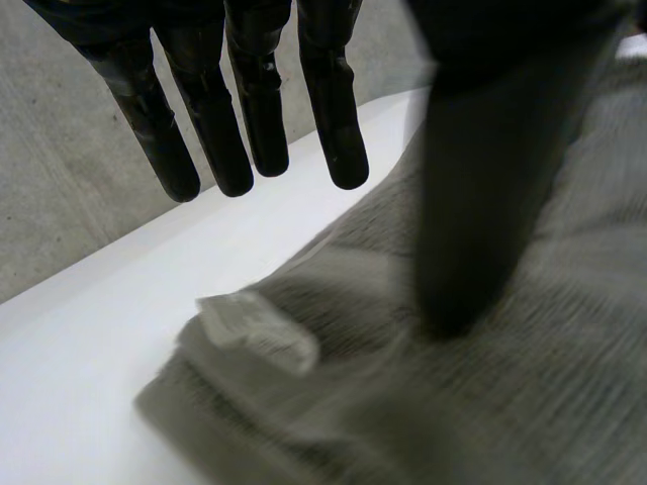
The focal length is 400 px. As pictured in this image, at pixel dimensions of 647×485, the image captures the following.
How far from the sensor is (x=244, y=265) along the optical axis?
34.7cm

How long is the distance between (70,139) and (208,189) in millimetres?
205

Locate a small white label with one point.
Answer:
(258, 333)

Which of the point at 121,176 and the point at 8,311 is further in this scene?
the point at 121,176

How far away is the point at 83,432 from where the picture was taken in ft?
0.718

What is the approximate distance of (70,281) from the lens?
1.562ft

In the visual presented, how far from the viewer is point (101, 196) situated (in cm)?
55.8

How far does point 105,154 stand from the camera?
1.830 ft

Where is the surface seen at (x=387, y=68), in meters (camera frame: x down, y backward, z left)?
(-0.429, -0.952, -0.152)

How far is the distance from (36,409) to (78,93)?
0.440 m

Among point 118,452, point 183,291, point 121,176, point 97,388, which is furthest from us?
point 121,176

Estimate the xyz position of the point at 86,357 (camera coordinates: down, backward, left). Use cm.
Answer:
(8.4, -29.5, 17.8)

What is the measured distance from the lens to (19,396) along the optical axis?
0.275 m

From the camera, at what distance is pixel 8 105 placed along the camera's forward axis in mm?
481

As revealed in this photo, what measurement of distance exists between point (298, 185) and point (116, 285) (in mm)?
236

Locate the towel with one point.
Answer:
(546, 384)

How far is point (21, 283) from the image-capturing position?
502 millimetres

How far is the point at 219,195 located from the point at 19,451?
419 millimetres

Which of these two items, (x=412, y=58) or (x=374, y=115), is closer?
(x=374, y=115)
